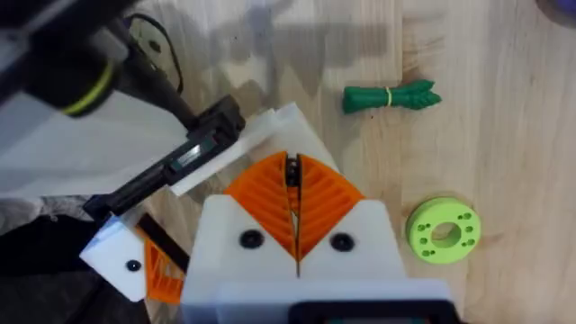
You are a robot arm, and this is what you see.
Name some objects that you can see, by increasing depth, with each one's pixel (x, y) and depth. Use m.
1. green toy asparagus bundle: [418, 94], 0.346 m
2. lime green plastic disc: [464, 234], 0.408 m

